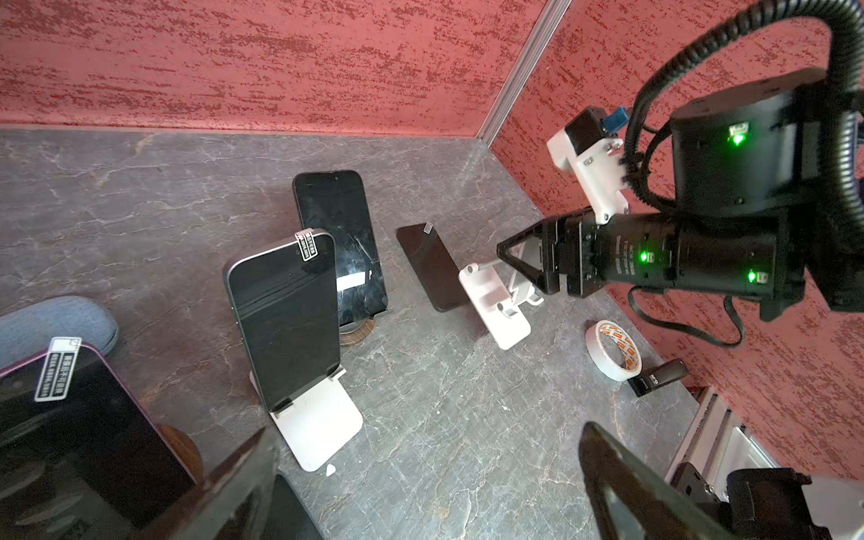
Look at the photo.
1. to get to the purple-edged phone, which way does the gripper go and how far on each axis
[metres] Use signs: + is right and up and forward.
-0.185, -0.084, +0.044
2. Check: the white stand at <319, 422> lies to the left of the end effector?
Yes
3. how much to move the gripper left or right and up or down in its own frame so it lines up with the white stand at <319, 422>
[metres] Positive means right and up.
-0.104, -0.171
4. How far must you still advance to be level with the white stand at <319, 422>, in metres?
0.142
